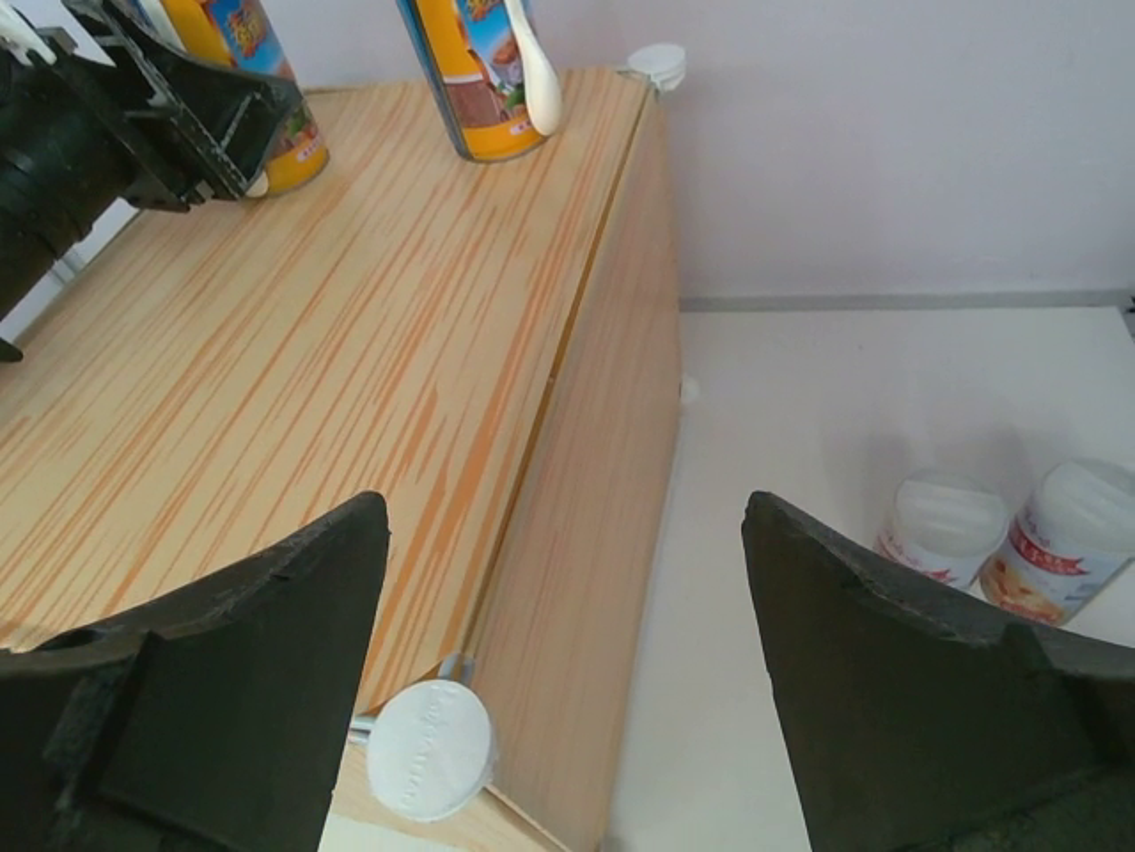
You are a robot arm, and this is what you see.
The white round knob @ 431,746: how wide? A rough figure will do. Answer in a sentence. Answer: The estimated width of the white round knob @ 431,746 is 4 cm.
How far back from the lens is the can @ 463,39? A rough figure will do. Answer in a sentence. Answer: Along the camera's viewing axis, the can @ 463,39 is 34 cm out.
